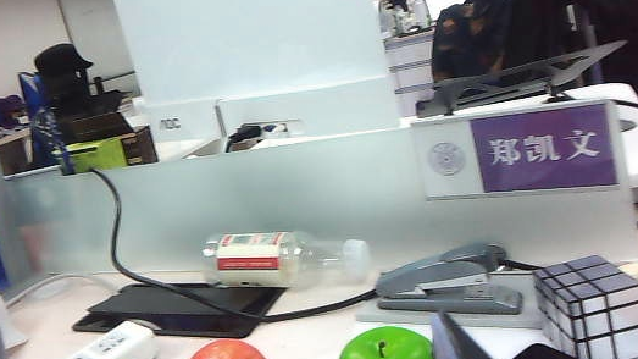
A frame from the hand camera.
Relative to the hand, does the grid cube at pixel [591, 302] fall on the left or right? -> Right for the grid cube at pixel [591, 302].
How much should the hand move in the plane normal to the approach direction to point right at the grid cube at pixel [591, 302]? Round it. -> Move 10 in right and 10 in down.
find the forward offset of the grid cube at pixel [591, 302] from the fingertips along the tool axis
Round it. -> About 8 in along the axis.
